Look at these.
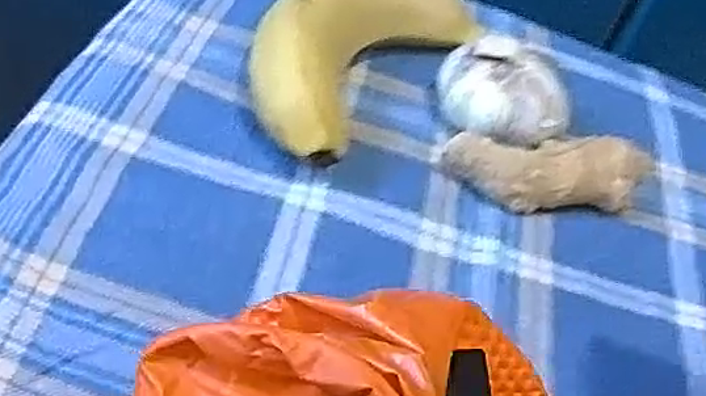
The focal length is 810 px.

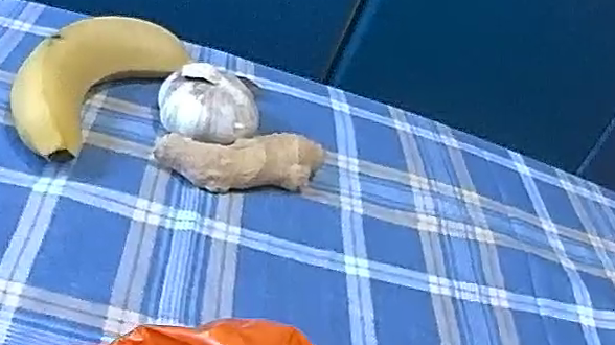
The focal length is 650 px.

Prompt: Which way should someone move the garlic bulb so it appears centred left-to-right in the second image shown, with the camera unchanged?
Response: right

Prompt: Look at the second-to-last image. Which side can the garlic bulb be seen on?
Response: right

